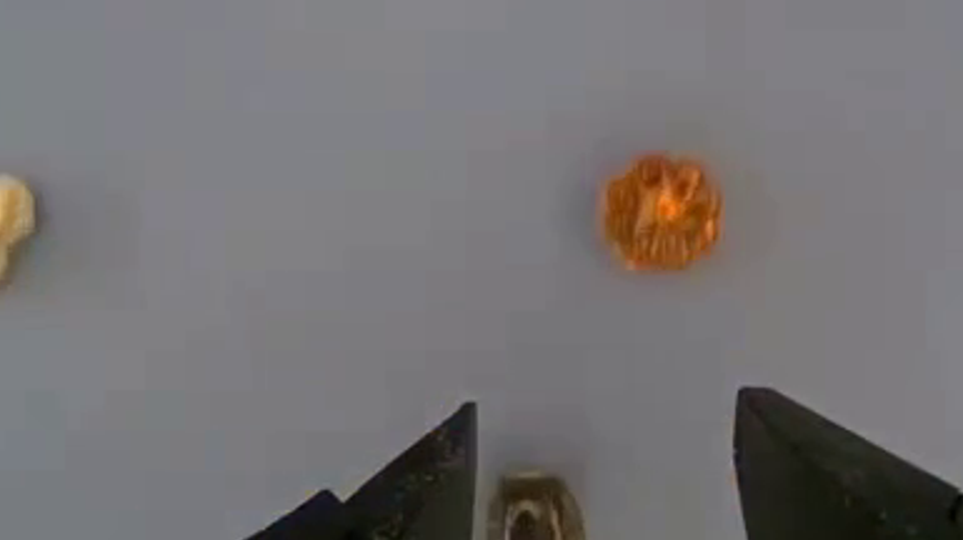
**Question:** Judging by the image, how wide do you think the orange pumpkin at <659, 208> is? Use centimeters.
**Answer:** 2.3 cm

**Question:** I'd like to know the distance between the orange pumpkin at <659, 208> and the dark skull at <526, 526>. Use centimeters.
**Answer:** 6.5 cm

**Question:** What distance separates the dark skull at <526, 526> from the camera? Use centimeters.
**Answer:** 15.1 cm

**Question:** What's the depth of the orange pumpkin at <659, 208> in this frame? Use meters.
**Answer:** 0.154 m

